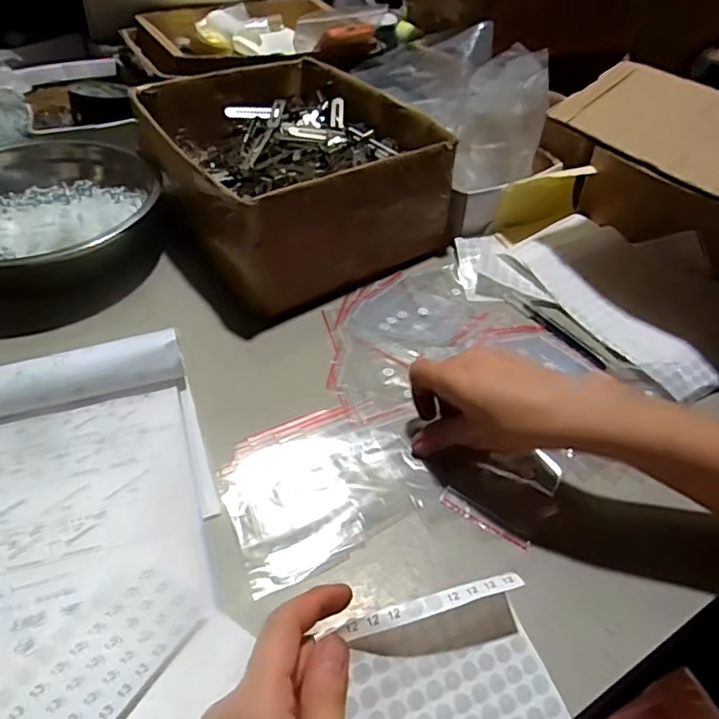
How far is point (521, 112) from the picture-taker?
61.8 cm

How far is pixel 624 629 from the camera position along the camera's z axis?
364 millimetres

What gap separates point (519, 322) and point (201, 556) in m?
0.361

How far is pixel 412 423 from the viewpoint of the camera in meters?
0.477

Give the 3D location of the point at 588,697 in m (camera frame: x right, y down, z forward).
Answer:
(0.133, 0.196, 0.338)

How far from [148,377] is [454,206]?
37.4 cm

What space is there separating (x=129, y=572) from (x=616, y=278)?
1.814 feet

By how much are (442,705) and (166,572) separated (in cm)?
17.7

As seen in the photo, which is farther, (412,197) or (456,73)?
(456,73)

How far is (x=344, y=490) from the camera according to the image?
1.410ft

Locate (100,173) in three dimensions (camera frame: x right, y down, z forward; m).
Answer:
(-0.282, -0.203, 0.637)

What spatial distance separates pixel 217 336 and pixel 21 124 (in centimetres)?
43.8

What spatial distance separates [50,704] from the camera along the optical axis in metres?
0.310

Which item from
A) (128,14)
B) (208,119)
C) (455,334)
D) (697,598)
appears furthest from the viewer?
(128,14)

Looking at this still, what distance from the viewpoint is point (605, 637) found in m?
0.359

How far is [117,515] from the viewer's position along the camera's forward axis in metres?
0.405

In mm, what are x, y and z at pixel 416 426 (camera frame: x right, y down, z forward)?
(47, 55, 476)

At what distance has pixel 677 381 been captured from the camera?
0.504 meters

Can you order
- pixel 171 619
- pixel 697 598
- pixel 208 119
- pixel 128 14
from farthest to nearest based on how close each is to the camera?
1. pixel 128 14
2. pixel 208 119
3. pixel 697 598
4. pixel 171 619

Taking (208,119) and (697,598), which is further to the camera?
(208,119)

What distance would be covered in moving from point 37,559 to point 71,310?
311 millimetres

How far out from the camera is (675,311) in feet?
2.097

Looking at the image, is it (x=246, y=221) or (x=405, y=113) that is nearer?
(x=246, y=221)
